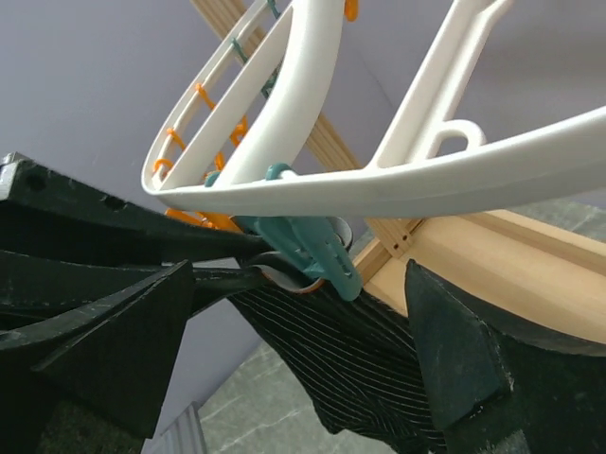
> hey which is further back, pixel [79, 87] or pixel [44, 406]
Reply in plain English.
Farther: pixel [79, 87]
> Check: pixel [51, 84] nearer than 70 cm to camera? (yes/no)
yes
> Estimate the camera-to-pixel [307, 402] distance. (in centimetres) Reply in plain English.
I'd estimate 60.0 cm.
